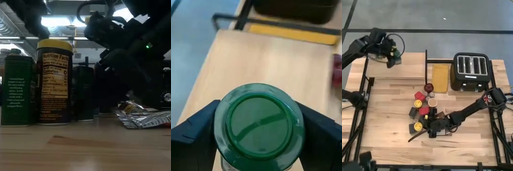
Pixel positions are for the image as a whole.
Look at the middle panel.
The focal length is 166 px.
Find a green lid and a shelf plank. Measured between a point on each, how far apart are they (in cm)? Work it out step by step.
Green lid: at (225, 140), depth ≈ 7.6 cm
Shelf plank: at (277, 64), depth ≈ 26.2 cm
Offset in the image plane ≈ 8.8 cm
Depth offset = 26.2 - 7.6 = 18.6 cm
Total distance = √(offset in the image plane² + depth offset²) = √(8.8² + 18.6²) = 20.6 cm
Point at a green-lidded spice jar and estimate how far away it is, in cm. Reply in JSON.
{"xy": [259, 122], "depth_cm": 7.8}
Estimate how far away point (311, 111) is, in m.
0.086
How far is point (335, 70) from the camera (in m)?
0.323
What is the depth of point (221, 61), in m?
0.279
